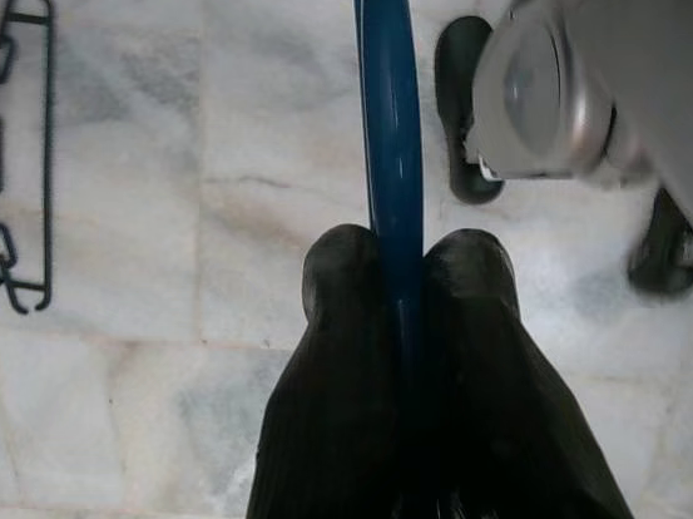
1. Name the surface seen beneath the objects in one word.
Floor
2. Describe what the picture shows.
Two dark, rounded gripper fingers are on either side of a glossy blue bar above a pale marbled floor, with a dark wire object at the left and a grey rounded device and dark shoe-like shapes at the right.
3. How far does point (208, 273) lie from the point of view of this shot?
About 59.2 cm.
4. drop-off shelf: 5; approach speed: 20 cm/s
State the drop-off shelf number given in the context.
The drop-off shelf is number 5.
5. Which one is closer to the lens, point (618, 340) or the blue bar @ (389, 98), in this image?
The blue bar @ (389, 98), it seems.
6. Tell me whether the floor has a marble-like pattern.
Yes, it does.
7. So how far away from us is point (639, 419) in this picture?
Its depth is about 61.1 cm.
